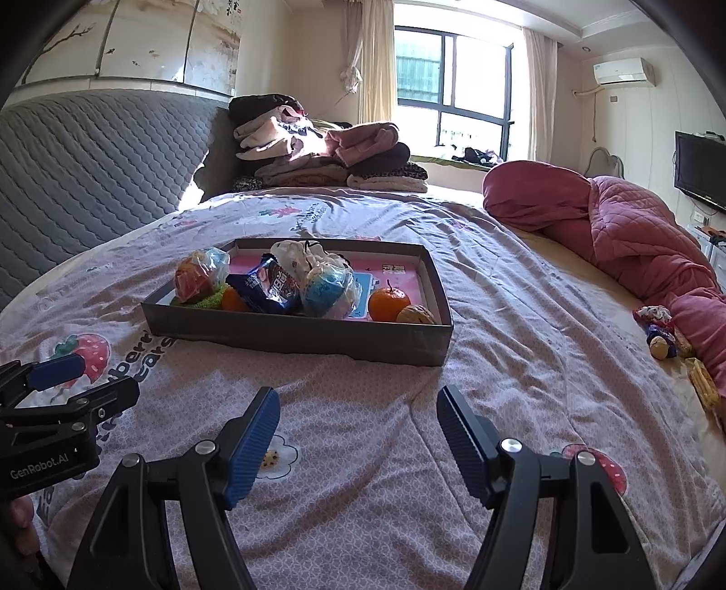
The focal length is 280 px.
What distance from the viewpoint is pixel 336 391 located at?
0.184 meters

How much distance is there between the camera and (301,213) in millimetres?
645

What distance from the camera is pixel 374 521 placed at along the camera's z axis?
0.111 meters

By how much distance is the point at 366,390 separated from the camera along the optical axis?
0.187 meters

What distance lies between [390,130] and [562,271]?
40.67 inches

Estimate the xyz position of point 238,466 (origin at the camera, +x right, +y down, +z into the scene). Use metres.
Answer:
(-0.036, 0.044, 0.068)

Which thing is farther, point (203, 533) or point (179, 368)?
point (179, 368)

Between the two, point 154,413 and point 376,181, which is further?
point 376,181

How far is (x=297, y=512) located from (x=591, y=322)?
1.164 feet

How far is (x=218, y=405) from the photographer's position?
0.162 metres

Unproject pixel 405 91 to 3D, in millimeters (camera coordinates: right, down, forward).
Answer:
(557, -2772, 2548)

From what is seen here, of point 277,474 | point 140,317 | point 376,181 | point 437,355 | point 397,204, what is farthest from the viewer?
point 376,181

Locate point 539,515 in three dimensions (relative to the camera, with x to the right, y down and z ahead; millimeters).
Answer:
(98, 109, 99)

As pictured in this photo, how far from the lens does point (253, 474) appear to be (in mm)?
76

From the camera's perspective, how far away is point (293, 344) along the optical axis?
0.717 ft

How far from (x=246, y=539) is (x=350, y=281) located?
0.197 meters

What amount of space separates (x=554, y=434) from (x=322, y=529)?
15.9 centimetres

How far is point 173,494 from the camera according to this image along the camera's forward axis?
56 mm

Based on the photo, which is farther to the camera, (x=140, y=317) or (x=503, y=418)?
(x=140, y=317)

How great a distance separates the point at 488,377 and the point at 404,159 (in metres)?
1.241

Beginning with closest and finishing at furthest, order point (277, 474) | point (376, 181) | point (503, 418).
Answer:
1. point (277, 474)
2. point (503, 418)
3. point (376, 181)

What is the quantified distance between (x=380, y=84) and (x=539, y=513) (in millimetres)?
2937

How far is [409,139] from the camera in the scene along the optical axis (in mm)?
2855
